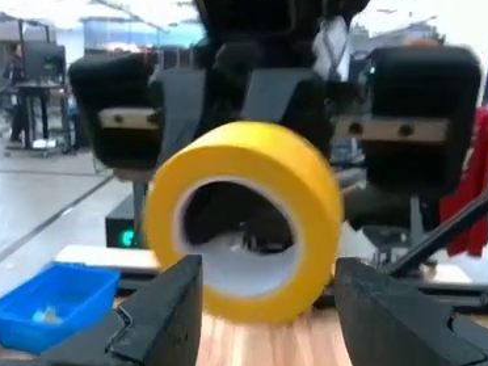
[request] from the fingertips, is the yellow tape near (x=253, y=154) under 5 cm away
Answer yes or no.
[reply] Yes
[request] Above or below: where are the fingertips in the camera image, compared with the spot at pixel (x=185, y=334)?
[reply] Above
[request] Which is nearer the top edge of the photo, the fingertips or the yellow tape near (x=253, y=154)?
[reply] The yellow tape near (x=253, y=154)
